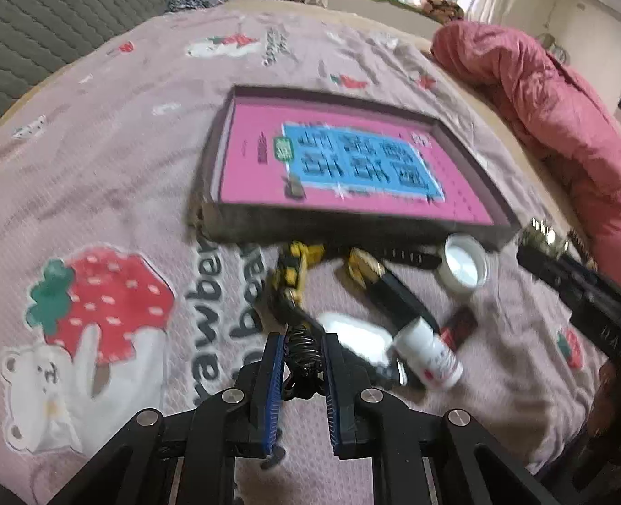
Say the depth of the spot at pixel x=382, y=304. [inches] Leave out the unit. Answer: 7
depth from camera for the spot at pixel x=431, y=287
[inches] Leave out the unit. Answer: 8
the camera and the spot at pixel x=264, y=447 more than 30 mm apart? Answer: Yes.
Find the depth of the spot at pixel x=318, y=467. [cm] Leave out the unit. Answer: 13
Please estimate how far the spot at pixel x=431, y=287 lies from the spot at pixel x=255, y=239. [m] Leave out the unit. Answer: 0.14
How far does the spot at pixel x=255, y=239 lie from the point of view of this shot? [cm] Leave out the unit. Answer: 20
